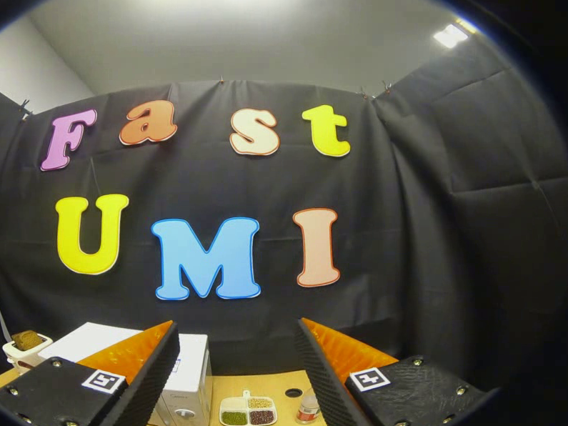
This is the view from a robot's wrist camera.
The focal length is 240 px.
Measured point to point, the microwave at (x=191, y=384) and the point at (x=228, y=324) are 34.5 cm apart.
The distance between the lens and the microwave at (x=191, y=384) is 30.9 cm.
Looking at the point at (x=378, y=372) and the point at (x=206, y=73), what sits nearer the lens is the point at (x=378, y=372).
